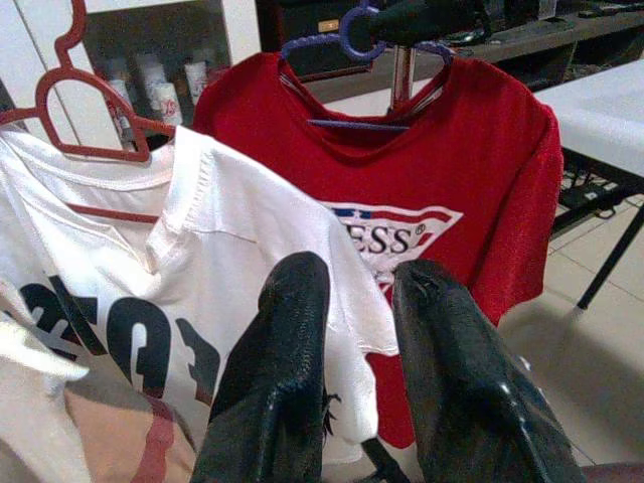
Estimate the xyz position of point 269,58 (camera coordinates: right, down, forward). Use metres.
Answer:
(-0.053, -0.169, 0.379)

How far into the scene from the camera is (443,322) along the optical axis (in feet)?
0.231

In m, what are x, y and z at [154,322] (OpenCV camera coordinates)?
(-0.157, 0.074, 0.373)

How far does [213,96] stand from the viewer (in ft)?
1.355

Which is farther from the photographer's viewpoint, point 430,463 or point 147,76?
point 147,76

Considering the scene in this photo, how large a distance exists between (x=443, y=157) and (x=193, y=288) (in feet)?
0.862

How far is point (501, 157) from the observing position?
38.7 centimetres

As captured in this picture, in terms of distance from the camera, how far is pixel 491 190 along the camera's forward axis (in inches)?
15.98

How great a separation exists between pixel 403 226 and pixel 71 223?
0.318 meters

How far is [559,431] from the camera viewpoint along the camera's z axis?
60 millimetres

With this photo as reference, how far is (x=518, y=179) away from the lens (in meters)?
0.390

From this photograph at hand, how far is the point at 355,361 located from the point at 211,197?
18.0cm

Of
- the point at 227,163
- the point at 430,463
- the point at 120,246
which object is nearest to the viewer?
the point at 430,463

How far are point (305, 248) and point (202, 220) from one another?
0.251 feet

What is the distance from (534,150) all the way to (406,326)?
354 millimetres

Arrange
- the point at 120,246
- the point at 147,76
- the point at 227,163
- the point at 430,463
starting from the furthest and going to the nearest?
the point at 147,76
the point at 120,246
the point at 227,163
the point at 430,463

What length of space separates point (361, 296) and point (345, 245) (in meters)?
0.053

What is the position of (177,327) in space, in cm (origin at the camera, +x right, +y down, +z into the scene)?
(-13.5, 7.8, 37.2)

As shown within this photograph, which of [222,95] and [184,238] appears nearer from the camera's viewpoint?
[184,238]

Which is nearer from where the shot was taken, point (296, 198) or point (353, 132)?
point (296, 198)

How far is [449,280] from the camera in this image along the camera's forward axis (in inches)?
3.27

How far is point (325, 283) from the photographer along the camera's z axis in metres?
0.091

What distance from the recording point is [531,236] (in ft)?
1.374
